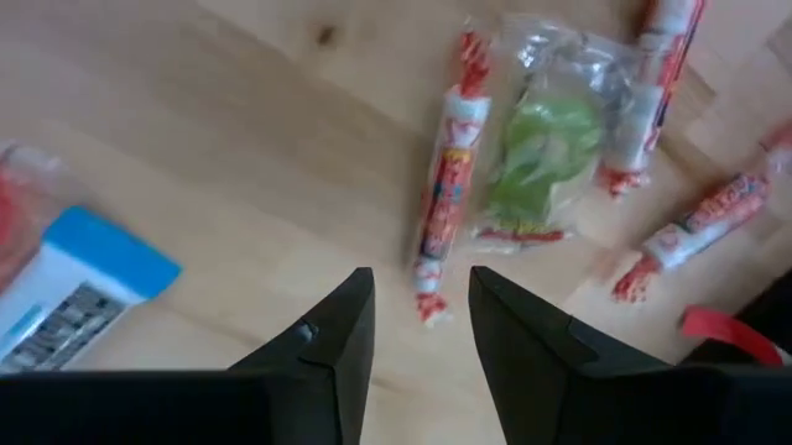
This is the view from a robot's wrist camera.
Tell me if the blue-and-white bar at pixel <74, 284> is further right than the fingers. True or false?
False
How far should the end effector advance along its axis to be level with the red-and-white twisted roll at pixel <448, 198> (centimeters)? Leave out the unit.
1.8
